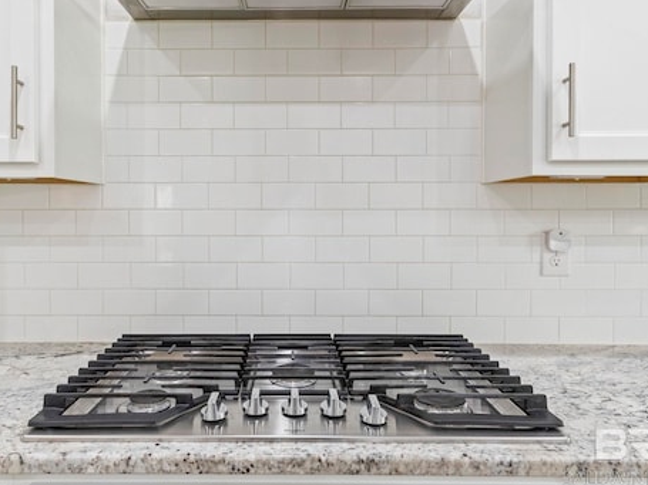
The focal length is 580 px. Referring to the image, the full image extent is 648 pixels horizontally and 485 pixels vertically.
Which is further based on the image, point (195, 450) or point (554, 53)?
point (554, 53)

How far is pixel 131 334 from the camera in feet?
5.32

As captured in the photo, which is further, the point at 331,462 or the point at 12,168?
the point at 12,168

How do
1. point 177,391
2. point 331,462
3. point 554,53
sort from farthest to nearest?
point 554,53 → point 177,391 → point 331,462

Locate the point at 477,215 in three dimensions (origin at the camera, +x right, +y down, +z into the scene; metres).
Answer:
(0.46, -0.08, 1.76)

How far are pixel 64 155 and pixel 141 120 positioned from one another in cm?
32

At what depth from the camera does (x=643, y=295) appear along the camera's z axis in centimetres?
179

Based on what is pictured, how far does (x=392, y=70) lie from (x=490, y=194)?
471mm

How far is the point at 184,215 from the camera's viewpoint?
5.60 feet

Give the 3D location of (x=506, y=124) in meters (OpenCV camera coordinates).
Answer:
(0.49, -0.32, 1.58)

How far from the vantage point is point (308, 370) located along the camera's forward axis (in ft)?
4.29

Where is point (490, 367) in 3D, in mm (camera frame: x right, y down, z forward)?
(378, 285, 1367)

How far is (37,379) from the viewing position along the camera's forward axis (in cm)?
134

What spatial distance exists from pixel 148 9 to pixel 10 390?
105 cm

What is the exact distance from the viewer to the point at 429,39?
1725mm

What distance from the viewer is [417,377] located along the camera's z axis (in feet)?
4.16

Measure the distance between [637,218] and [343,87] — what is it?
0.95 metres

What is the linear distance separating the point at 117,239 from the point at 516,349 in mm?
1214

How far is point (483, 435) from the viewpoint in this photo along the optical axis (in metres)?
1.03

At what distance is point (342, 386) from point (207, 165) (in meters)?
0.80

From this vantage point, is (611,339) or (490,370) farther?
(611,339)

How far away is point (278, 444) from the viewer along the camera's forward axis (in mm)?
988

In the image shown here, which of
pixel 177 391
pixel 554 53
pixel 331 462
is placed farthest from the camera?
pixel 554 53
